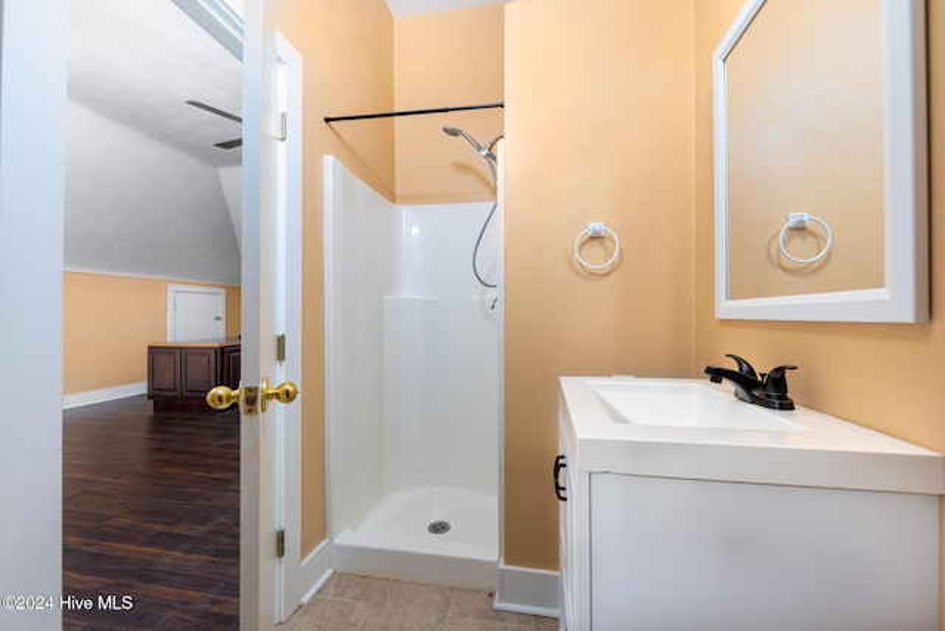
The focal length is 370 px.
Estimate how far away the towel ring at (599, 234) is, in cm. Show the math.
Edge pixels: (596, 222), (596, 273)
Actual span ≈ 19.5 cm
Span in the image = 273 - 222 = 51 px
Depth = focal length · actual span / span in the image = 370 · 19.5 / 51 = 141.5 cm
